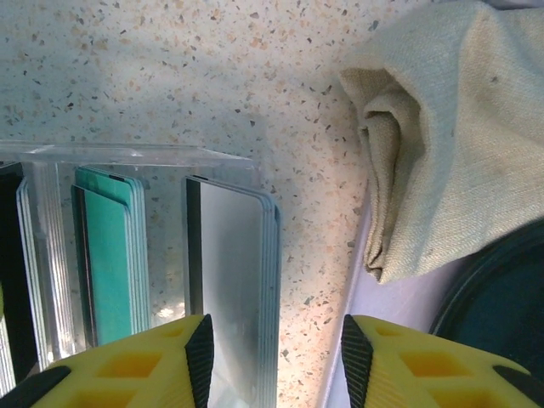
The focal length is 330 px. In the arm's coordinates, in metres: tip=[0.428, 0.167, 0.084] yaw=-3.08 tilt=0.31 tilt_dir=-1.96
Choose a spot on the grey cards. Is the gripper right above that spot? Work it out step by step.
Grey cards: at (234, 280)
Going straight down, the gripper lands at: (278, 331)
Gap right in the image ≈ -0.012 m
Gap up in the image ≈ 0.012 m
Image right, in the arm's axes = (cos(yaw), sin(yaw)) = (cos(-3.08), sin(-3.08)) = (-0.998, -0.062)
Image up, in the arm's axes = (-sin(yaw), cos(yaw)) = (0.062, -0.998)
Move = gap right * image right + gap up * image up = -0.012 * (-0.998, -0.062) + 0.012 * (0.062, -0.998) = (0.013, -0.011) m
New position = tip + move = (0.428, 0.167) + (0.013, -0.011) = (0.441, 0.156) m
Length of the move = sqrt(0.013^2 + (-0.011)^2) = 0.017 m
Lined up (within 0.02 m)? 0.017 < 0.02, so yes
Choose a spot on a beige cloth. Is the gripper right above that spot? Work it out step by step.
Beige cloth: at (442, 127)
Going straight down, the gripper lands at: (278, 331)
Gap right in the image ≈ 0.056 m
Gap up in the image ≈ 0.056 m
Image right, in the arm's axes = (cos(yaw), sin(yaw)) = (cos(-3.08), sin(-3.08)) = (-0.998, -0.062)
Image up, in the arm's axes = (-sin(yaw), cos(yaw)) = (0.062, -0.998)
Move = gap right * image right + gap up * image up = 0.056 * (-0.998, -0.062) + 0.056 * (0.062, -0.998) = (-0.052, -0.059) m
New position = tip + move = (0.428, 0.167) + (-0.052, -0.059) = (0.376, 0.108) m
Length of the move = sqrt((-0.052)^2 + (-0.059)^2) = 0.079 m
Lined up (within 0.02 m)? 0.079 >= 0.02, so no
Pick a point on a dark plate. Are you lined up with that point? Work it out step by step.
Dark plate: at (501, 297)
Going straight down, the gripper lands at: (278, 331)
Gap right in the image ≈ 0.125 m
Gap up in the image ≈ -0.027 m (measured parallel to the ground, though from here the point appears above the landing spot)
Image right, in the arm's axes = (cos(yaw), sin(yaw)) = (cos(-3.08), sin(-3.08)) = (-0.998, -0.062)
Image up, in the arm's axes = (-sin(yaw), cos(yaw)) = (0.062, -0.998)
Move = gap right * image right + gap up * image up = 0.125 * (-0.998, -0.062) + (-0.027) * (0.062, -0.998) = (-0.126, 0.019) m
New position = tip + move = (0.428, 0.167) + (-0.126, 0.019) = (0.302, 0.186) m
Length of the move = sqrt((-0.126)^2 + 0.019^2) = 0.127 m
Lined up (within 0.02 m)? 0.127 >= 0.02, so no
